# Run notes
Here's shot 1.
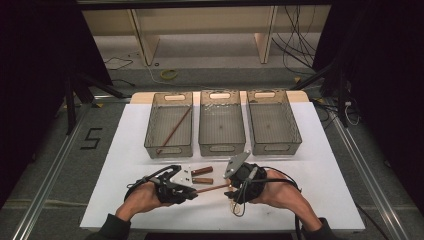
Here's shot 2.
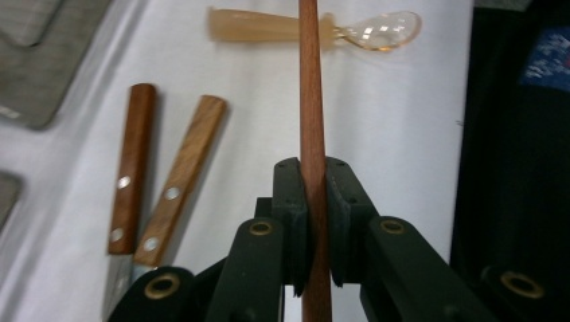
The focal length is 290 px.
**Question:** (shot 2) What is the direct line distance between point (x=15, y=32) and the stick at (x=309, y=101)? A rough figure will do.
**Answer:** about 16 cm

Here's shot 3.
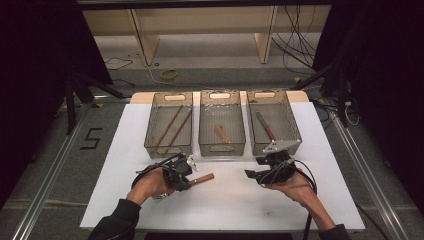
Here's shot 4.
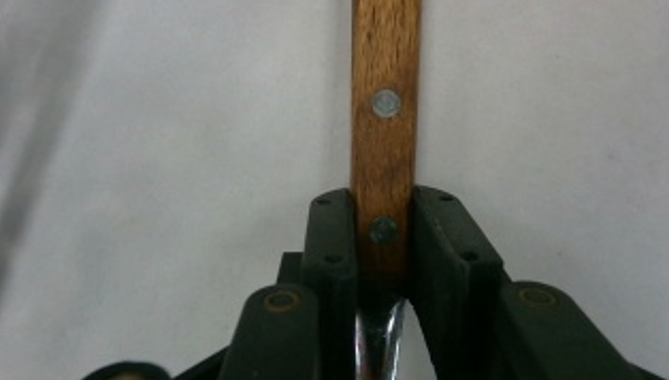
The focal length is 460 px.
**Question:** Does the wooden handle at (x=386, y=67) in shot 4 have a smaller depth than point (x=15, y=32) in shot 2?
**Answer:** yep

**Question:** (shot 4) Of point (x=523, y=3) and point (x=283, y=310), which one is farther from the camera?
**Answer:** point (x=523, y=3)

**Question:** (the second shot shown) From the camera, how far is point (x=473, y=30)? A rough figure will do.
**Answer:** about 23 cm

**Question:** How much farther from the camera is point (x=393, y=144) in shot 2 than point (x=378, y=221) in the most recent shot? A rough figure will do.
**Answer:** 8 cm

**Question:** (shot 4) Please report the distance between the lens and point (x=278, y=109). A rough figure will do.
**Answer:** about 11 cm

